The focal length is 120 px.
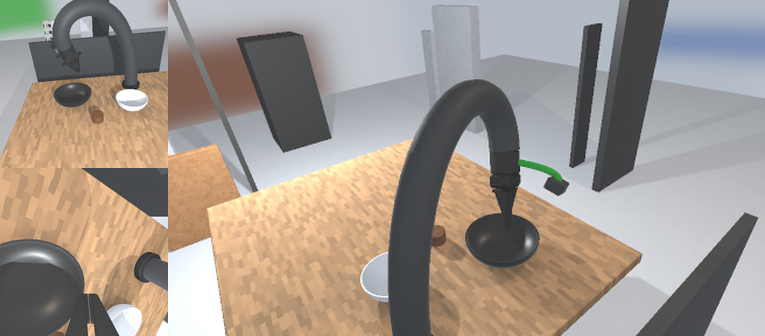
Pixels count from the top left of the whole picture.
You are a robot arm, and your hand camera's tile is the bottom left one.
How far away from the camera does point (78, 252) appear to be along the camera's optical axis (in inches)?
9.61

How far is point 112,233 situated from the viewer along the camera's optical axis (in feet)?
0.884

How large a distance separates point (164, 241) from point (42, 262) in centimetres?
35.7

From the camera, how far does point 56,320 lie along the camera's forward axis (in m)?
0.219

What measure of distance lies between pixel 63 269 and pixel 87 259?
6.1 centimetres

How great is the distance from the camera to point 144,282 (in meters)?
0.342

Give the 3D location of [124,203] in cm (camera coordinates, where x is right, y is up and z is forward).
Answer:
(8.9, 10.8, 26.2)

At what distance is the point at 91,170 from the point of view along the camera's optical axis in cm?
45.2

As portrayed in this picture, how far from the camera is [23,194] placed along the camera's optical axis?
17.4 cm

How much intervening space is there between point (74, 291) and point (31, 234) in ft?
0.433

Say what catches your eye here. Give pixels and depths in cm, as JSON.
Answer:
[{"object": "bowl", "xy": [22, 289], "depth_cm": 20.8}]

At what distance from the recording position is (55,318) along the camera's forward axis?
0.728 ft

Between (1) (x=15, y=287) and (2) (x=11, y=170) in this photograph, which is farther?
(1) (x=15, y=287)

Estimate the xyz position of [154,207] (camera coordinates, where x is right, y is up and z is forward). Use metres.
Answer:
(0.335, 0.214, 0.574)

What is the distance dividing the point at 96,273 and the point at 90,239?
8.7cm

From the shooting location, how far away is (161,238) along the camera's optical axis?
35.4cm
